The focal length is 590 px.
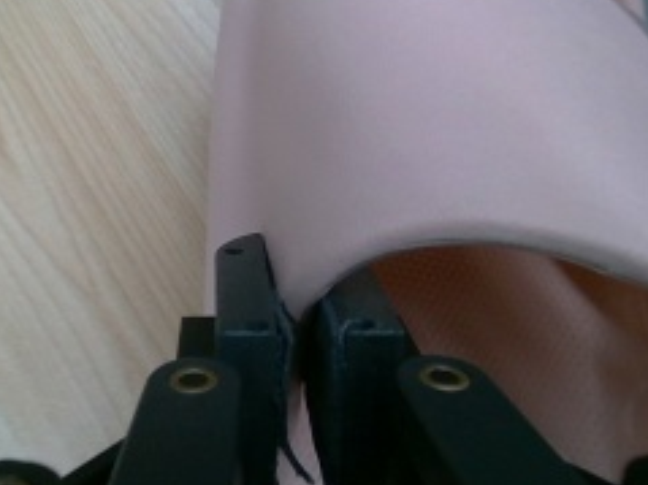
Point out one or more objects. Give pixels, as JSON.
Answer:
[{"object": "soft pink foam slipper", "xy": [475, 172]}]

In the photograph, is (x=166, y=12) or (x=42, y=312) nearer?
(x=42, y=312)

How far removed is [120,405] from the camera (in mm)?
155

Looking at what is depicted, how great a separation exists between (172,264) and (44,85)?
6.7cm

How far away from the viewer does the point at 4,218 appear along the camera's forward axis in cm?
15.7

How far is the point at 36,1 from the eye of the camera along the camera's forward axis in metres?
0.172

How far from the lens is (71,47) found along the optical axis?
172 millimetres

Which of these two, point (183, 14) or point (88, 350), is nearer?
point (88, 350)

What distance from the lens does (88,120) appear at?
168mm

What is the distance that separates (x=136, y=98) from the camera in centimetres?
17.3

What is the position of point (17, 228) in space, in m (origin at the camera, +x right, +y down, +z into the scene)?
(-0.087, -0.004, 0.158)

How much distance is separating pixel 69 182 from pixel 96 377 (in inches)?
2.24

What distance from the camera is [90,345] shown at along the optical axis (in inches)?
6.15

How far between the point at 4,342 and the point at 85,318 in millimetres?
23

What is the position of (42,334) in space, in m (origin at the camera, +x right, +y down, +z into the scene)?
(-0.078, 0.026, 0.154)

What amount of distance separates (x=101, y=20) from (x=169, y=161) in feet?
0.167

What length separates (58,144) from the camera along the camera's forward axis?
0.165 m
